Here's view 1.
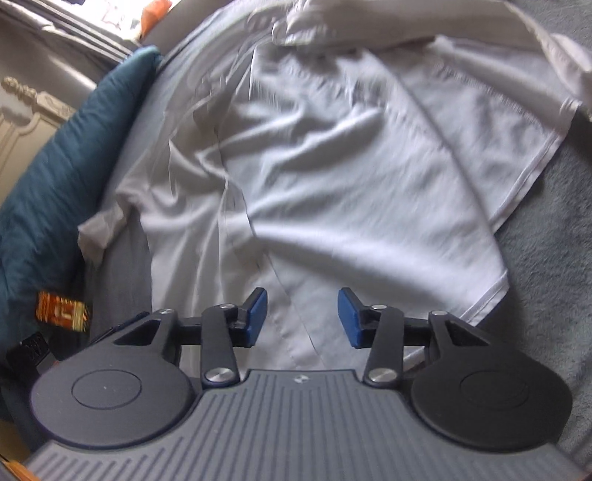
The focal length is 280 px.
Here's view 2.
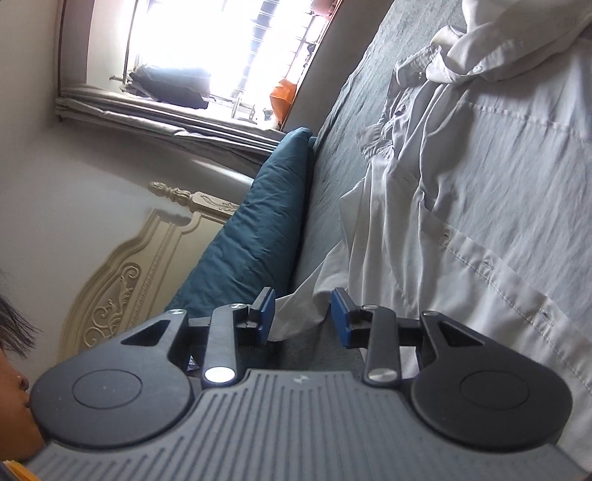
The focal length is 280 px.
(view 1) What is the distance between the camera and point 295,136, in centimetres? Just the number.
23.6
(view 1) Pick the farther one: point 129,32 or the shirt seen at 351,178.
point 129,32
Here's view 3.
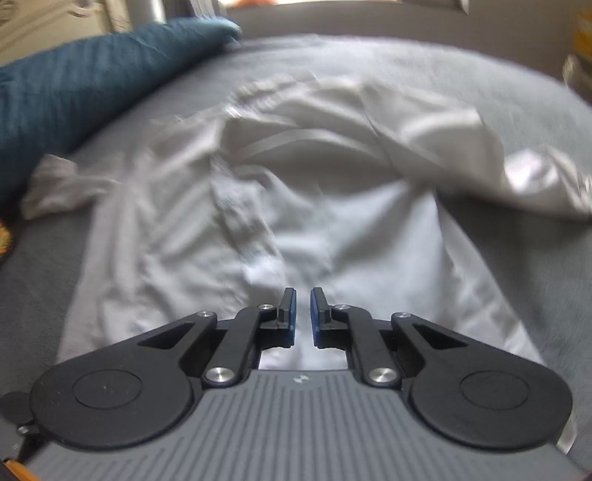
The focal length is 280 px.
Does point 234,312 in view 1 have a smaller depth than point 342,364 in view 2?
yes
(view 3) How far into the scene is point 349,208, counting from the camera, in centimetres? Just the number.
24.8
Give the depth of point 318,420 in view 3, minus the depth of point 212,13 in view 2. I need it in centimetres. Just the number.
-167.3
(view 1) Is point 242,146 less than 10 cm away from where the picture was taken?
no
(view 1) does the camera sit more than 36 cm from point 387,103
no
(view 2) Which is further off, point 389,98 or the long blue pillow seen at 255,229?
long blue pillow seen at 255,229
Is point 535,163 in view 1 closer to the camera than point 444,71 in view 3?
yes
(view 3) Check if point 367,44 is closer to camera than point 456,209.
no
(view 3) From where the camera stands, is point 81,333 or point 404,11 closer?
point 81,333
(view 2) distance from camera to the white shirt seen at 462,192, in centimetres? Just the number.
24.5
